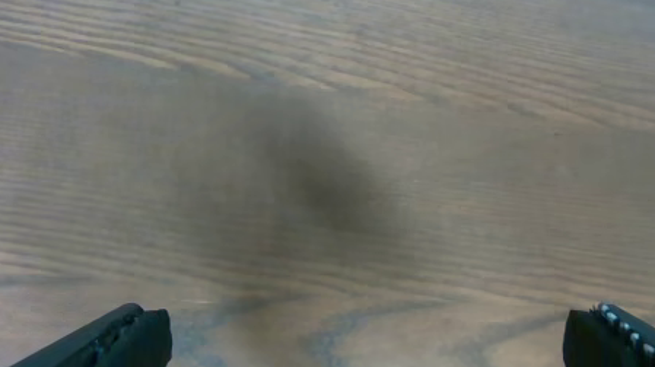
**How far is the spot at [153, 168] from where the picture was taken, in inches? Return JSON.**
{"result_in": 14.7}

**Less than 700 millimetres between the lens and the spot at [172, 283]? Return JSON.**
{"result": true}

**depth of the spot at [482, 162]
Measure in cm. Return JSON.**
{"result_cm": 40.8}

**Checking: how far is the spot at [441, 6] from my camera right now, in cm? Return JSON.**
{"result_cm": 48.5}

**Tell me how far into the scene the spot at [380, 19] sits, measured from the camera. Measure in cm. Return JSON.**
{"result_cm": 46.5}

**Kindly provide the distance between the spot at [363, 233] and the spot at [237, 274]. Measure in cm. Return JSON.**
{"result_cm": 9.8}

